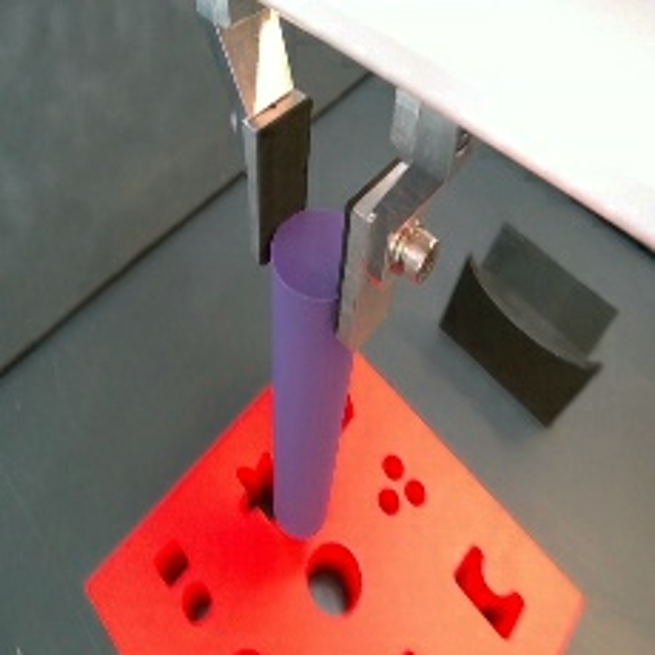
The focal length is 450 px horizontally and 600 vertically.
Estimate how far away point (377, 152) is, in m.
0.535
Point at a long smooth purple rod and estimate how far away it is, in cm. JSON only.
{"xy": [311, 368], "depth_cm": 17.3}
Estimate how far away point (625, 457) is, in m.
0.383
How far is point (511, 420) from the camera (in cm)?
39.4
